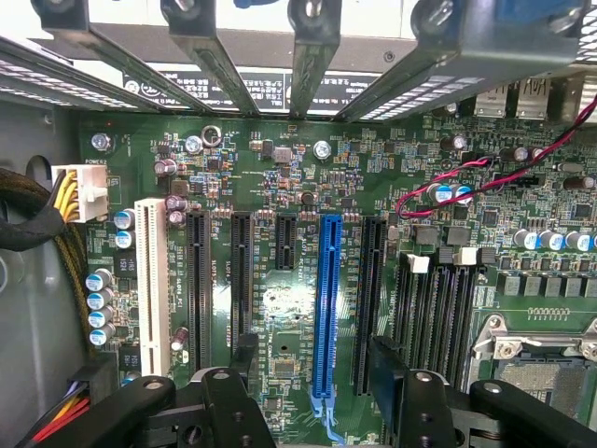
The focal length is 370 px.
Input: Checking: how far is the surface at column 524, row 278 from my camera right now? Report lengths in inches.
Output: 7.0 inches
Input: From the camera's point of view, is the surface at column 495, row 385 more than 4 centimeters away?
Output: yes
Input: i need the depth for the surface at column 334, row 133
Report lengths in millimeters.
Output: 168 millimeters
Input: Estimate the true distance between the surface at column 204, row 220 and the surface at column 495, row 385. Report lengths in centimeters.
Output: 12.8 centimeters
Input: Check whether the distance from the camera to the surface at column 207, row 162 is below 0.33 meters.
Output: yes
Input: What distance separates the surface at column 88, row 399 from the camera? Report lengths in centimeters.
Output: 16.2 centimeters
